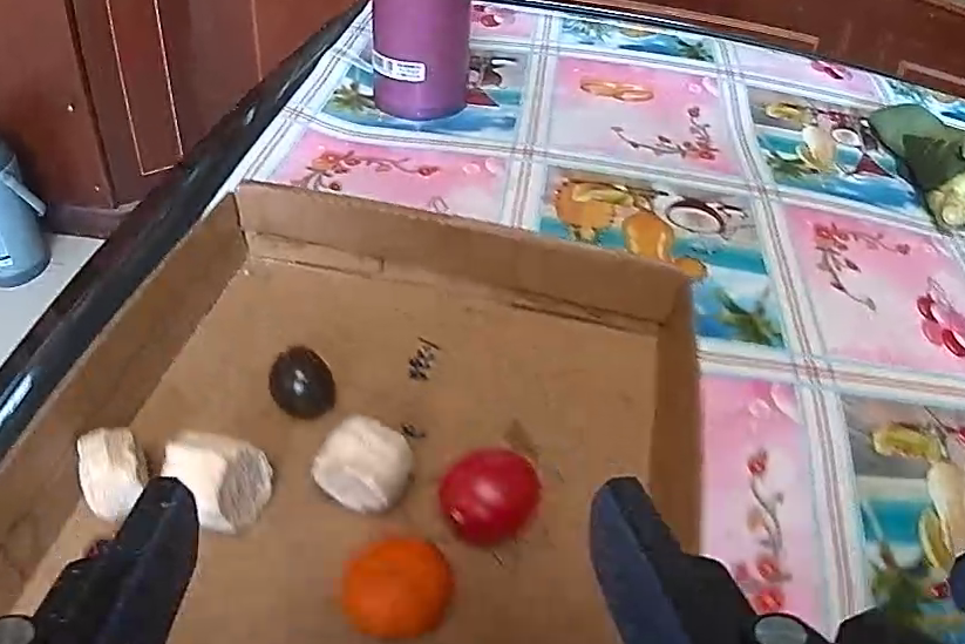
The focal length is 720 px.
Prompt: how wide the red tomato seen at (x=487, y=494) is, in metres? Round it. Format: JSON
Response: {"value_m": 0.03}

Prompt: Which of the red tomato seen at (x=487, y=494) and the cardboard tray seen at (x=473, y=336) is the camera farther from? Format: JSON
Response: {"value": "cardboard tray"}

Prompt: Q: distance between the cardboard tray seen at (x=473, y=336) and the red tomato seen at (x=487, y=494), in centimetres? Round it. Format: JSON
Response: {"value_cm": 9}

